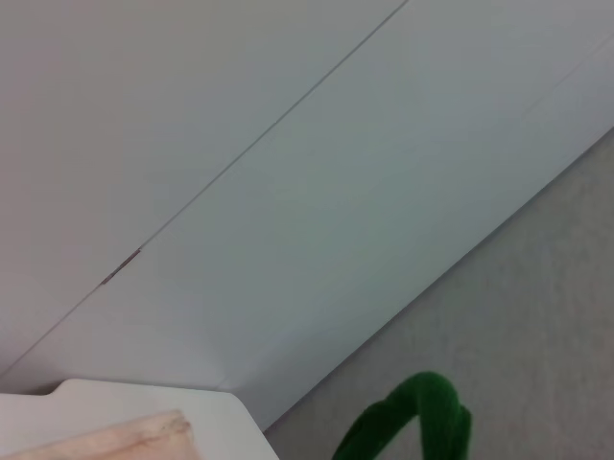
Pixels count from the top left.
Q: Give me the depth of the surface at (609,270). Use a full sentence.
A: From the lens, the surface at (609,270) is about 1.051 m away.
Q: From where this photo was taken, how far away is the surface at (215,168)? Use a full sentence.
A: In this image, the depth of the surface at (215,168) is roughly 0.483 m.
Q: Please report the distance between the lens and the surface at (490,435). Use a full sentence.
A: Along the camera's viewing axis, the surface at (490,435) is 1.064 m out.
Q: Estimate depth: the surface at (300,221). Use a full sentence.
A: The distance from the camera to the surface at (300,221) is 0.634 m.
